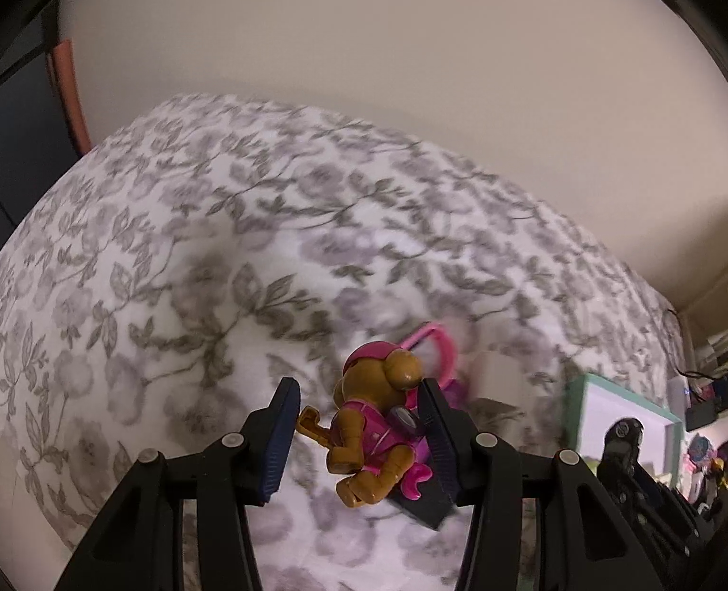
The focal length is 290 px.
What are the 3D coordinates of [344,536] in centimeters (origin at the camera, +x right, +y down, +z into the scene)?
(-1.2, 16.8, 15.3)

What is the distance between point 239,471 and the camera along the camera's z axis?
6.1 centimetres

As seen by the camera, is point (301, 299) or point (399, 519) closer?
point (399, 519)

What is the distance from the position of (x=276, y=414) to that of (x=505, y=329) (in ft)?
0.81

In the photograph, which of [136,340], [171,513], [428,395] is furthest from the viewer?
[136,340]

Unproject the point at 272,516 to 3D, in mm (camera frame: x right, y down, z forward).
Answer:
(-63, 152, 153)

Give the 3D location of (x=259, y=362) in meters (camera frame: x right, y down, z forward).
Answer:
(-0.080, 0.051, 0.211)

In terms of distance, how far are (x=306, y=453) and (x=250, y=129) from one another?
44.8cm

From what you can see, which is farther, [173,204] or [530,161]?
[530,161]

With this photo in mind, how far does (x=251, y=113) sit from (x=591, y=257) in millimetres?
616

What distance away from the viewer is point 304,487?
16.9 centimetres

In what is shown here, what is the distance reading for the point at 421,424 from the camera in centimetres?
10.5

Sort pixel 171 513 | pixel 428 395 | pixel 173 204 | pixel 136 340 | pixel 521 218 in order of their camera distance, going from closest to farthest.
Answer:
pixel 171 513
pixel 428 395
pixel 136 340
pixel 173 204
pixel 521 218

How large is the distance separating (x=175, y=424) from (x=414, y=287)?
23.7cm

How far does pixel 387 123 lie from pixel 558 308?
38.6 centimetres

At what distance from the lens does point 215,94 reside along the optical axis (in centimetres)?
46.3

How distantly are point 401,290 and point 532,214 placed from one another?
27.3cm

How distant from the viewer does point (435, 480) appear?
0.529ft

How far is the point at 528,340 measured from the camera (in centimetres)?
26.1

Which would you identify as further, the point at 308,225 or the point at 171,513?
the point at 308,225

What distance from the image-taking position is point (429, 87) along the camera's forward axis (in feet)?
1.20

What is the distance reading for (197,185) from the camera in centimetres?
30.2

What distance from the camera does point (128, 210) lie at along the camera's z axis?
0.27 metres
